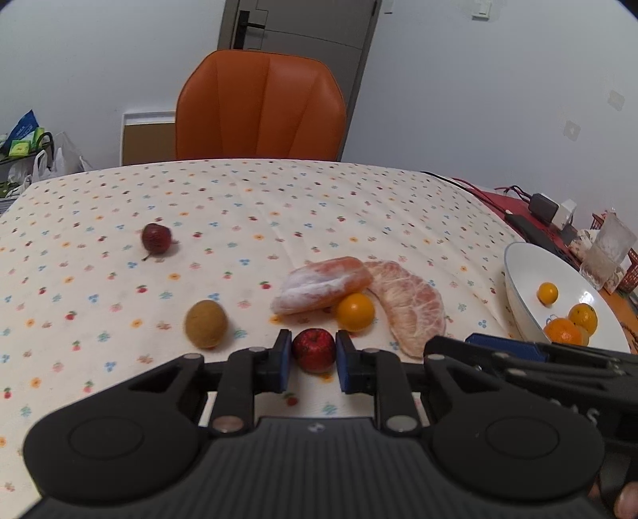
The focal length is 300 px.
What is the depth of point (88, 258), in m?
0.187
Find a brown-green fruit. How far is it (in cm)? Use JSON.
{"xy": [206, 323], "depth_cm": 15.1}
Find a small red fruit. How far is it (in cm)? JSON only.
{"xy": [314, 349], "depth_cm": 13.9}
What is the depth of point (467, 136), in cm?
97.5
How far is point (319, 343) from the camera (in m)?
0.140
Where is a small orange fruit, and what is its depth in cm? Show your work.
Position in the image: (355, 312)
Opposite edges: (337, 322), (373, 303)
Apparent span = √((373 - 337)² + (322 - 303)²) = 41 px
Real span ≈ 2.6 cm
Distance = focal length × real span / apparent span = 300 × 2.6 / 41 = 19.0 cm
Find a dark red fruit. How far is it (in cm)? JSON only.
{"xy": [156, 238], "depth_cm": 19.8}
